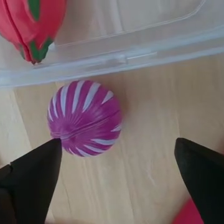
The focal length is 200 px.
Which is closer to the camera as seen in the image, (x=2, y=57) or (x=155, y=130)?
(x=155, y=130)

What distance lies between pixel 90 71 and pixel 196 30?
0.076m

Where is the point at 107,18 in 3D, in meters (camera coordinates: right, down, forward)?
(-0.003, -0.064, 0.139)

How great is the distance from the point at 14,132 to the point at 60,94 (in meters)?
0.103

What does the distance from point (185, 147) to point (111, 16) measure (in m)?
0.098

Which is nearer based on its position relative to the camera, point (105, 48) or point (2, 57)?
point (105, 48)

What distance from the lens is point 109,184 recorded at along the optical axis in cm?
18.4

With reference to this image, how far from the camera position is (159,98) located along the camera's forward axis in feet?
0.477

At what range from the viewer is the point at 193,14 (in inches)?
4.87

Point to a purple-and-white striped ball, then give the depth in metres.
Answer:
(85, 118), 0.122 metres

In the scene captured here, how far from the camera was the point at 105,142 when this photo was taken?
132mm

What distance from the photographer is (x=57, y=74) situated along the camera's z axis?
0.538 ft

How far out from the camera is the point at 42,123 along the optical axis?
7.30 inches

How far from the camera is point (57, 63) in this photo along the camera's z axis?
0.528 ft

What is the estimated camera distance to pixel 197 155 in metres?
0.087

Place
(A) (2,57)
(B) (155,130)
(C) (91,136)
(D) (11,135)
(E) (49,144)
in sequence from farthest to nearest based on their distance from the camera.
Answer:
(D) (11,135) → (A) (2,57) → (B) (155,130) → (C) (91,136) → (E) (49,144)

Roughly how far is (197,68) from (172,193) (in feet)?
0.336

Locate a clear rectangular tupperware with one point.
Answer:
(162,43)

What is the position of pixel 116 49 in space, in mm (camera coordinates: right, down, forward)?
(3, -44, 144)
